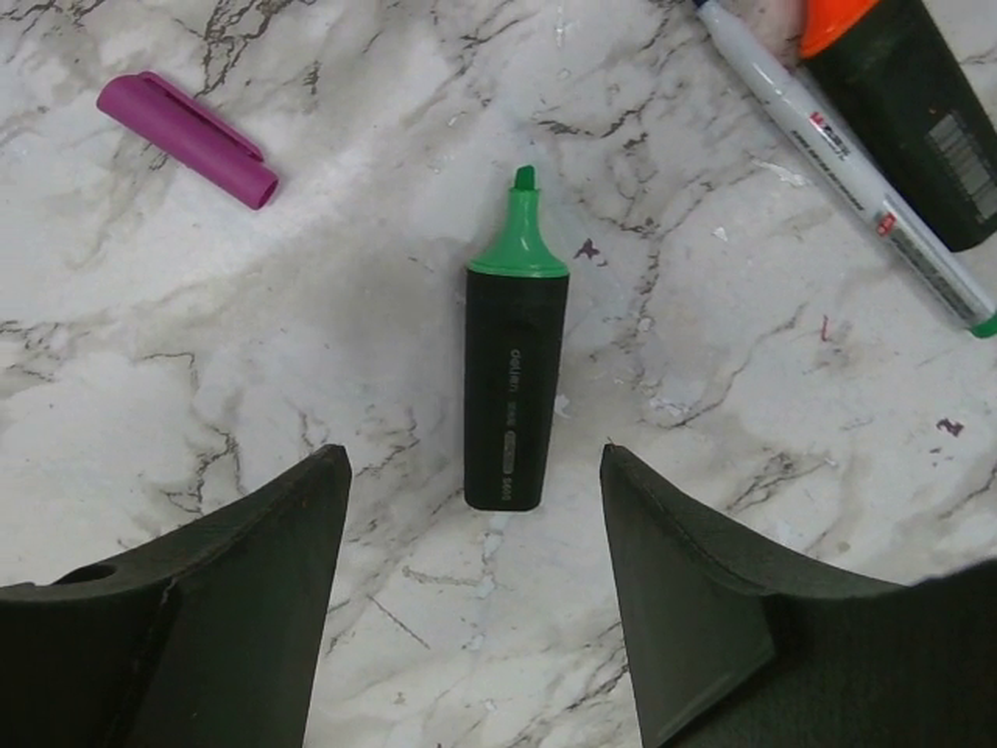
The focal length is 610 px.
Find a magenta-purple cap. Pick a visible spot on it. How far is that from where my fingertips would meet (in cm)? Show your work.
Where the fingertips would meet: pixel (475, 459), depth ≈ 14.9 cm
Magenta-purple cap: pixel (189, 139), depth ≈ 14.7 cm
Forward = object depth - fingertip depth = 14.7 - 14.9 = -0.2 cm
Right of the fingertips ≈ -7.0 cm
Down from the fingertips ≈ -7.8 cm
Total distance = sqrt(forward^2 + right^2 + down^2) = sqrt((-0.2)^2 + (-7.0)^2 + (-7.8)^2) = 10.5 cm
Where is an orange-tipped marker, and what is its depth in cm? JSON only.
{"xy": [912, 102], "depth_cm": 15.1}
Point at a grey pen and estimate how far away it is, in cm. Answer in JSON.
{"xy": [849, 164], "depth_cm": 16.0}
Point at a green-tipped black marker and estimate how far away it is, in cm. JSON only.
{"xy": [513, 376], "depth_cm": 16.8}
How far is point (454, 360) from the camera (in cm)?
18.1
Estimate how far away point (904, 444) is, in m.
0.20
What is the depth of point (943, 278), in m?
0.17
